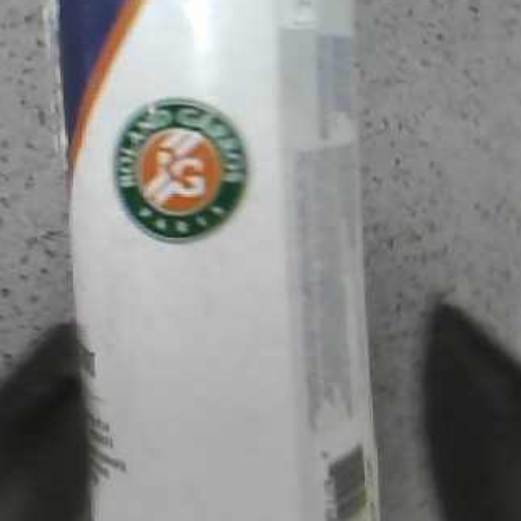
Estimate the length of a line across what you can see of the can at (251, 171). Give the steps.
Real size ≈ 4.0 cm
Edges: (70, 179), (358, 167)
Size in pixels = √((358 - 70)² + (179 - 167)²) = 288 px
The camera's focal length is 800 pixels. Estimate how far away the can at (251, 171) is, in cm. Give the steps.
Distance = focal length · real size / size in pixels = 800 · 4.0 / 288 = 11.1 cm
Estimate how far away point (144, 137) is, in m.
0.097
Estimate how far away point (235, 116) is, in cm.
9.8
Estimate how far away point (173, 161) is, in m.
0.097
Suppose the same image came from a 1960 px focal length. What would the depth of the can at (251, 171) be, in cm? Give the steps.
Distance = focal length · real size / size in pixels = 1960 · 4.0 / 288 = 27.2 cm
